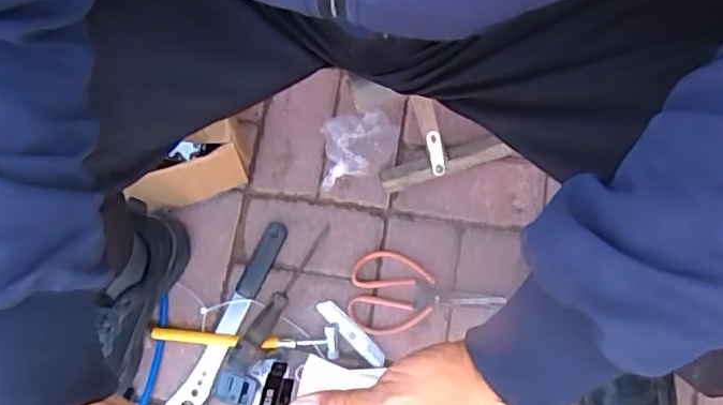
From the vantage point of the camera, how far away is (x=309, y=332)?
82.0 centimetres

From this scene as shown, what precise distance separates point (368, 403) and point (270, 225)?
0.542 meters

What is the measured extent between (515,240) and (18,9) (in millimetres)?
646

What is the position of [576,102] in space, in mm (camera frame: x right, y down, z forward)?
(159, -74, 469)

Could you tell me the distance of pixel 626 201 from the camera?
30.5 centimetres

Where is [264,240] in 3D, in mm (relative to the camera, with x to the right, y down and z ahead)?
(-131, 51, 855)

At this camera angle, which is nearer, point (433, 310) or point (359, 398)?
point (359, 398)

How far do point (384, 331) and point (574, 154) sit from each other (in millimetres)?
409

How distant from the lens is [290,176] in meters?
0.883

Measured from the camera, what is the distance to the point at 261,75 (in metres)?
0.514

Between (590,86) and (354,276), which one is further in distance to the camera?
(354,276)

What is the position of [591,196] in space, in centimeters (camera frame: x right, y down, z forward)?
(11.8, -0.3, 32.7)

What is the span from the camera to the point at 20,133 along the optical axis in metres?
0.326

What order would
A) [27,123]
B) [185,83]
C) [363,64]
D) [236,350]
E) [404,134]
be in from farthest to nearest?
[404,134] → [236,350] → [363,64] → [185,83] → [27,123]

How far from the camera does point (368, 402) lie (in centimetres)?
34.1

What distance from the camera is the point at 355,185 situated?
85.5cm

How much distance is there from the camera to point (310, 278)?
839 mm

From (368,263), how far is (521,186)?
0.225 meters

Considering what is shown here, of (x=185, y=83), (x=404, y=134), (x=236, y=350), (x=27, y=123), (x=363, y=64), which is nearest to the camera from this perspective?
(x=27, y=123)

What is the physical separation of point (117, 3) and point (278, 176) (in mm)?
506

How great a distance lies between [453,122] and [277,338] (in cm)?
36.6

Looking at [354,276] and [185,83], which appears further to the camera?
[354,276]

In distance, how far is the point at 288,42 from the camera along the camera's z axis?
511mm
